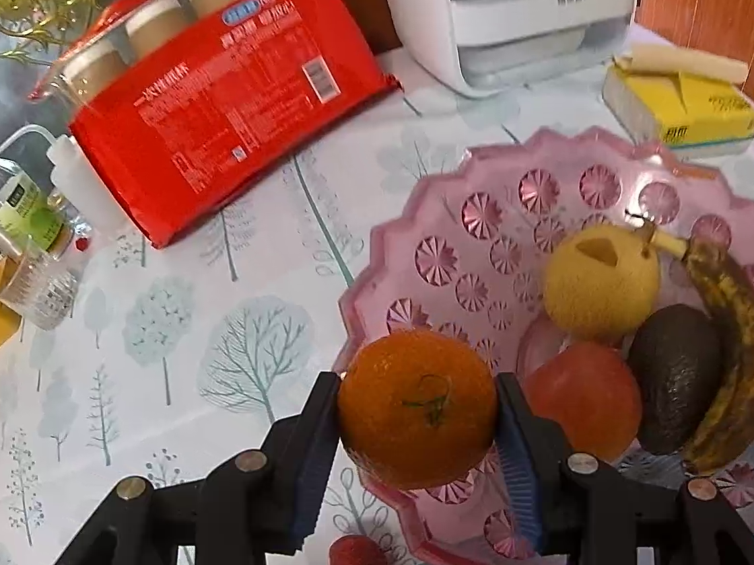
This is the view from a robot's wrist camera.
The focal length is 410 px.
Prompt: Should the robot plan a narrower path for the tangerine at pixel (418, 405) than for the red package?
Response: Yes.

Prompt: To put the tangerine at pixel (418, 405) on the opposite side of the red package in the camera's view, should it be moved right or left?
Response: Left.

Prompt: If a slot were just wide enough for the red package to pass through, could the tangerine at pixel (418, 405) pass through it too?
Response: Yes.

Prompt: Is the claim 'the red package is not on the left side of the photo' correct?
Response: No.

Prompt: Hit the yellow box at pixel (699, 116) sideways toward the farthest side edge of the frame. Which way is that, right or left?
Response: Left.

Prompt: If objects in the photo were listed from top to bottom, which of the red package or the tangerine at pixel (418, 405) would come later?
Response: The tangerine.

